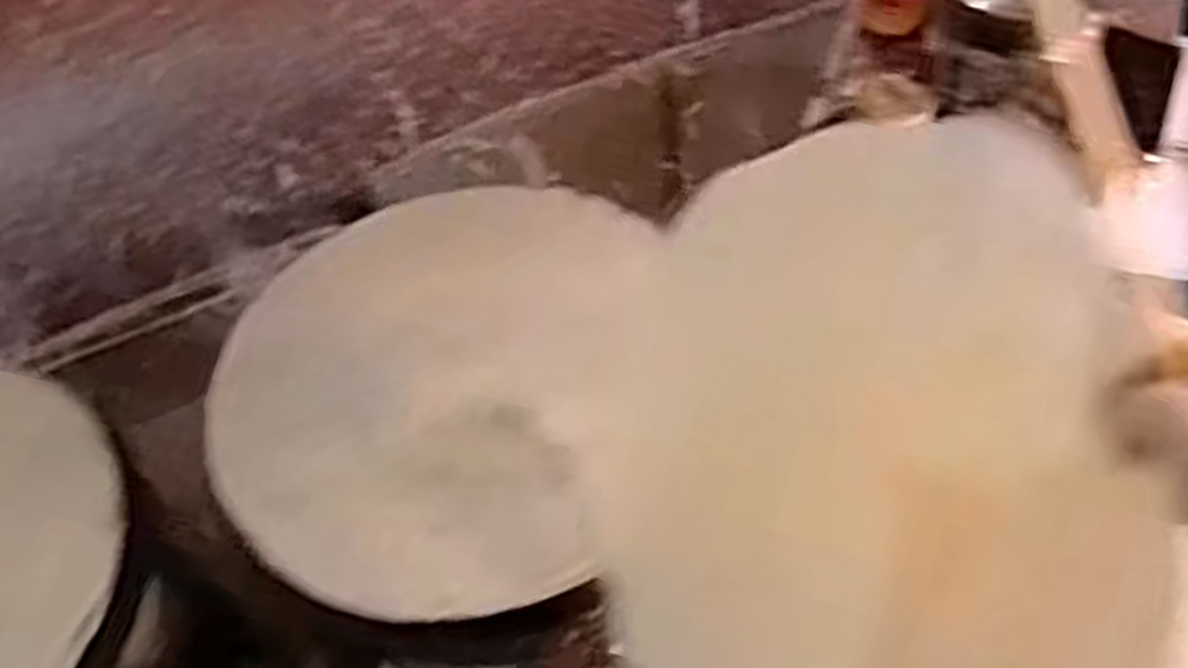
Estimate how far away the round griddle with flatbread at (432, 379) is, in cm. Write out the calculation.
Opposite edges: (204, 402), (611, 402)
Real span ≈ 29.7 cm
Span in the image = 611 - 204 = 407 px
Focal length ≈ 1030 px
Distance = focal length * real span / span in the image = 1030 * 29.7 / 407 = 75.2 cm
